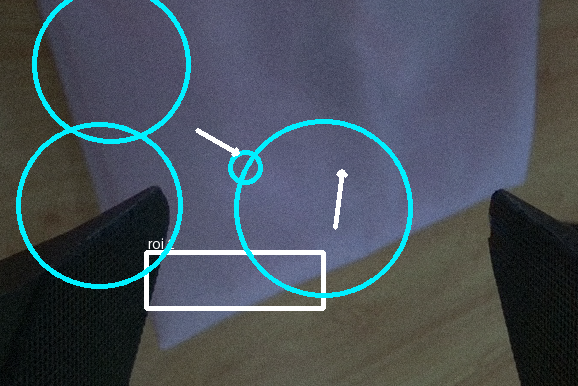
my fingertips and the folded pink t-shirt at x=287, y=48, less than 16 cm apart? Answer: yes
